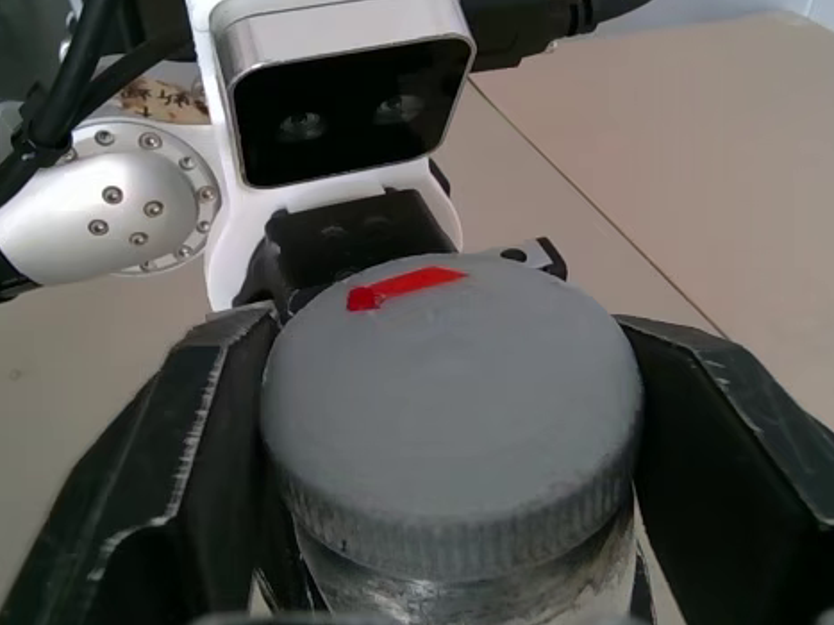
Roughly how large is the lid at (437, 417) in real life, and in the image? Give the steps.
True span ≈ 4.3 cm
Opposite edges: (263, 417), (640, 417)
Span in pixels = 640 - 263 = 377 px
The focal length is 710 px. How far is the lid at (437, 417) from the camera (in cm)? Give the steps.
Distance = focal length · true span / span in pixels = 710 · 4.3 / 377 = 8.1 cm
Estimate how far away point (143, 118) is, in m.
0.21
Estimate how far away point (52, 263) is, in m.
0.22
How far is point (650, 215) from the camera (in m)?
0.47
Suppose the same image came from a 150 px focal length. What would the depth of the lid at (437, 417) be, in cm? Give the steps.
Distance = focal length · true span / span in pixels = 150 · 4.3 / 377 = 1.7 cm
